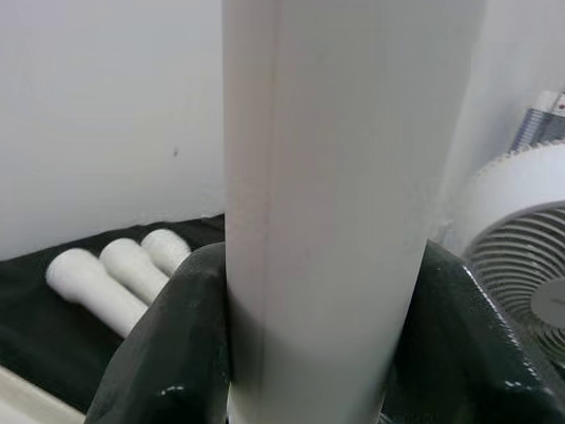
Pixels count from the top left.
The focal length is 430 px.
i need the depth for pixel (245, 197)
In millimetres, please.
About 64 millimetres.

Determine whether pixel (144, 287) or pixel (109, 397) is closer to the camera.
Pixel (109, 397).

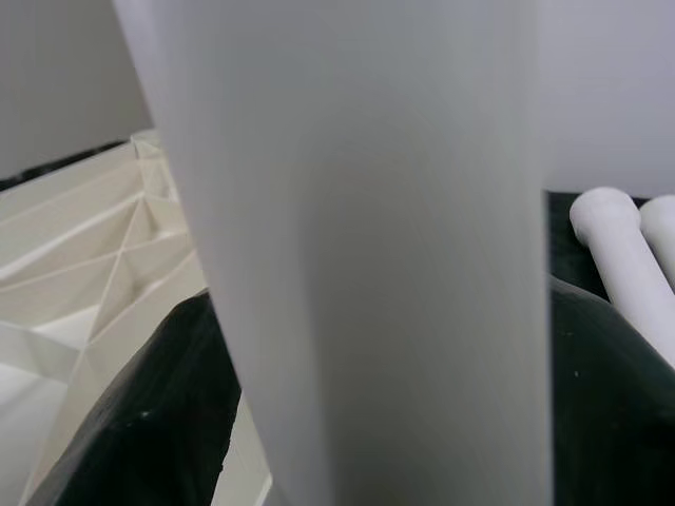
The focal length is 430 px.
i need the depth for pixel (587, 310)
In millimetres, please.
About 70 millimetres.

